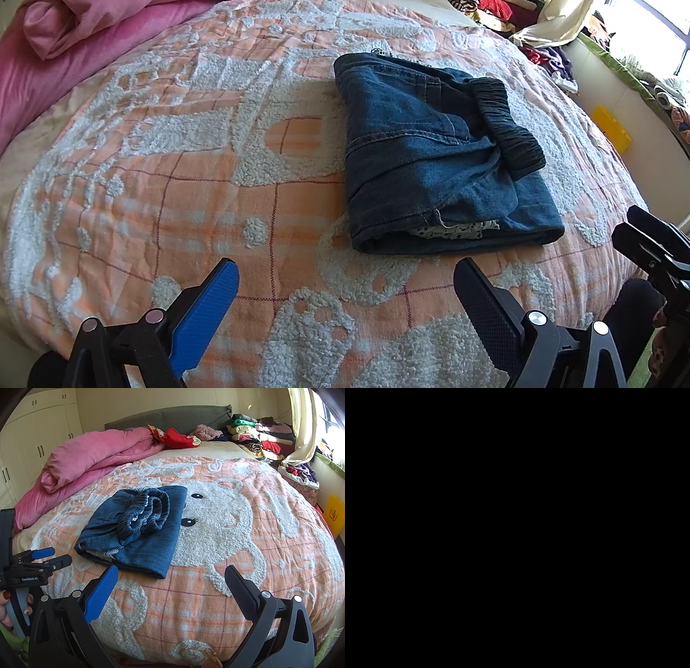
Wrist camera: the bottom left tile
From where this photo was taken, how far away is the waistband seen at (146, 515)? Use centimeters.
The waistband seen at (146, 515) sits about 21.6 centimeters away.
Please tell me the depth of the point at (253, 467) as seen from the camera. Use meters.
Depth: 0.492 meters.
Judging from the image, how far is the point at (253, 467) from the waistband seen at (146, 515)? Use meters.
0.580 meters
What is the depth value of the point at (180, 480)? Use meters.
Close to 0.404 meters.
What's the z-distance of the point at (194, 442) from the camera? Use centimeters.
The point at (194, 442) sits about 93.3 centimeters away.
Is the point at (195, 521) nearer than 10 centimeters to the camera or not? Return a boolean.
False
